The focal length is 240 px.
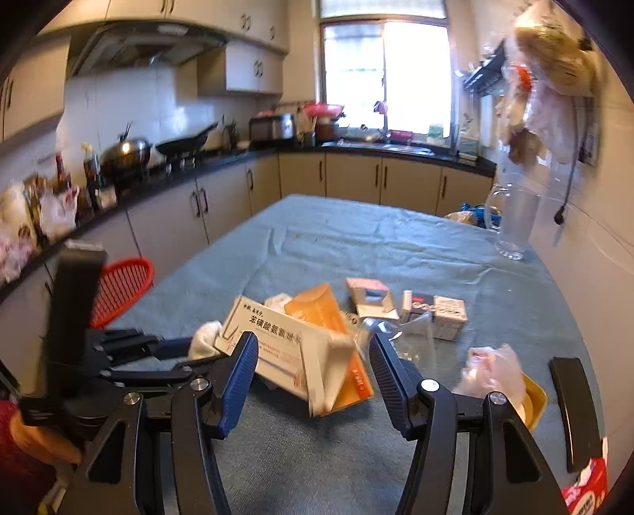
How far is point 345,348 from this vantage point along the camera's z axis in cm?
16.0

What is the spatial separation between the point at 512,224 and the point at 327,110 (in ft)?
5.524

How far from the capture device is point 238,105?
1684mm

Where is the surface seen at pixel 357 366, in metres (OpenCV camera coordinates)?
(0.035, 0.073, 0.179)

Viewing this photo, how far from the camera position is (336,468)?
0.141 metres

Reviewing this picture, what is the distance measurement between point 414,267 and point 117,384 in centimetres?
39.8

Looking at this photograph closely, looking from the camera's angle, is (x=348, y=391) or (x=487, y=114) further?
(x=487, y=114)

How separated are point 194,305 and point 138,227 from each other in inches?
29.26

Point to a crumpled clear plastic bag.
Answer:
(491, 372)

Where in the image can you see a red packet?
(587, 487)

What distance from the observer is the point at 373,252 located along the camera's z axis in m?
0.407

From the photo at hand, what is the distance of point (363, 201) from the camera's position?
59.30 inches

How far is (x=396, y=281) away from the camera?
0.338m

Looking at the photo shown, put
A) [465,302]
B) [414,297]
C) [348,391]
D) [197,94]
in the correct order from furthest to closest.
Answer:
[197,94]
[465,302]
[414,297]
[348,391]

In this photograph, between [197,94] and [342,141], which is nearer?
[197,94]

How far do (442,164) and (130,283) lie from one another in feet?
5.007

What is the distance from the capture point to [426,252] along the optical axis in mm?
408

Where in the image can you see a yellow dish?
[535,400]

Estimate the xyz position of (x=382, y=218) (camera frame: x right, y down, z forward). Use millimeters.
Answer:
(162, -126, 534)

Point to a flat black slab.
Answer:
(575, 408)

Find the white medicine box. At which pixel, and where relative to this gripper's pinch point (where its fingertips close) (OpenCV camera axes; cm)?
[289,357], offset (-1.7, 2.3, 3.7)

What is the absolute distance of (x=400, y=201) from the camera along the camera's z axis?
139.3 cm
